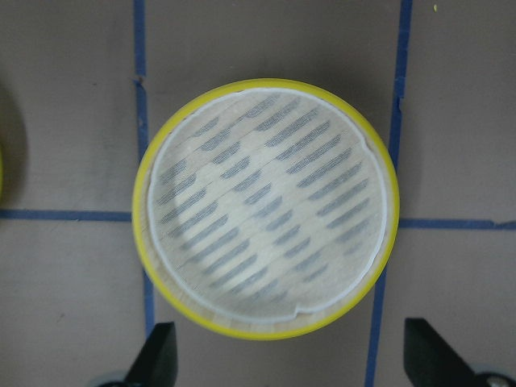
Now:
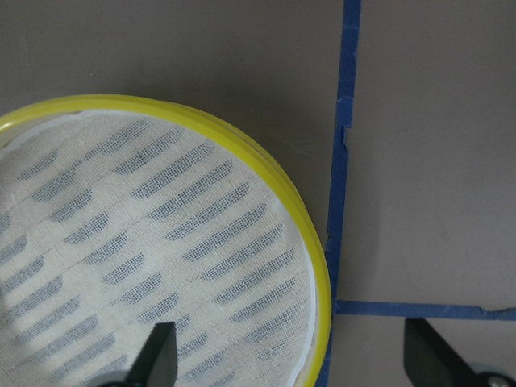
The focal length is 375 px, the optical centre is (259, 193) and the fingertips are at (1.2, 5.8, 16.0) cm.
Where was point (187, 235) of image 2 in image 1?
[301, 170]
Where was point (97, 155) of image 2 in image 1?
[245, 118]
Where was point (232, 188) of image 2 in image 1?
[331, 138]
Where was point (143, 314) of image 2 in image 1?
[269, 224]
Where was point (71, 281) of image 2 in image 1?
[223, 204]
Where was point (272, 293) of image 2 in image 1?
[355, 207]
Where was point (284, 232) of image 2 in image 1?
[364, 166]
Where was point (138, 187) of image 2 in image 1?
[270, 139]
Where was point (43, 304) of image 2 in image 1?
[205, 220]
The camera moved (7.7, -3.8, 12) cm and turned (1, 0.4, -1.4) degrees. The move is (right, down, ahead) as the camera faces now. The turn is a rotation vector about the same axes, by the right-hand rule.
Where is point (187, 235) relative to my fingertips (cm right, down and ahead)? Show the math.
Same point in image 1: (301, 170)
Lens distortion: small
Without the rotation = (301, 170) rotated by (-1, -0.4, 1.4) degrees = (299, 178)
Parallax in x = 299 − 187 = 112 px
Pixels from centre = 299 − 259 = 40 px
Depth = (focal length × move right − pixels from centre × move ahead) / parallax = (375 × 7.7 − 40 × 12) / 112 = (2887.5 − 480) / 112 = 2407.5 / 112 = 21.5 cm
Right of the camera = (x − centre x) × depth / focal length = (187 − 259) × 21.5 / 375 = -4.1 cm
Down from the camera = (y − centre y) × depth / focal length = (235 − 193) × 21.5 / 375 = 2.4 cm
From the fingertips = (right, down, depth) − fingertips = (-4.1, 2.4, 21.5) − (1.2, 5.8, 16.0) = (-5.3, -3.4, 5.5) cm
Between the fingers? no
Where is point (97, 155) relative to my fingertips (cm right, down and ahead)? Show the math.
Same point in image 1: (245, 118)
Lens distortion: small
Without the rotation = (245, 118) rotated by (-1, -0.4, 1.4) degrees = (244, 124)
Parallax in x = 244 − 97 = 147 px
Pixels from centre = 244 − 259 = -15 px
Depth = (focal length × move right − pixels from centre × move ahead) / parallax = (375 × 7.7 − (-15) × 12) / 147 = (2887.5 − (-180)) / 147 = 3067.5 / 147 = 20.9 cm
Right of the camera = (x − centre x) × depth / focal length = (97 − 259) × 20.9 / 375 = -9.0 cm
Down from the camera = (y − centre y) × depth / focal length = (155 − 193) × 20.9 / 375 = -2.1 cm
From the fingertips = (right, down, depth) − fingertips = (-9.0, -2.1, 20.9) − (1.2, 5.8, 16.0) = (-10.2, -7.9, 4.9) cm
Between the fingers? no
